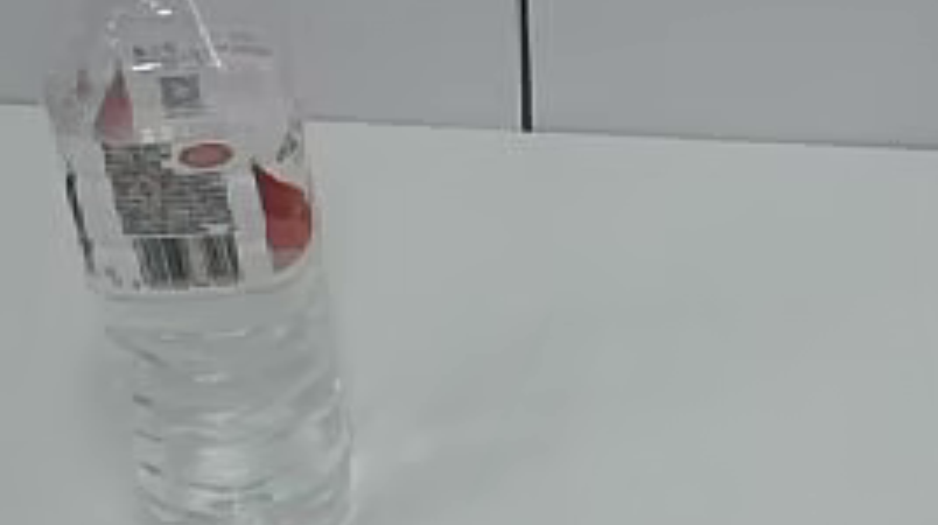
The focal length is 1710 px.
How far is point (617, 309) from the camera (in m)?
0.627
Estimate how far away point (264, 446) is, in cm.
49.3
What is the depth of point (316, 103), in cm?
72.9
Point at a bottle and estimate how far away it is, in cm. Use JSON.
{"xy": [169, 103], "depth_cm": 43.5}
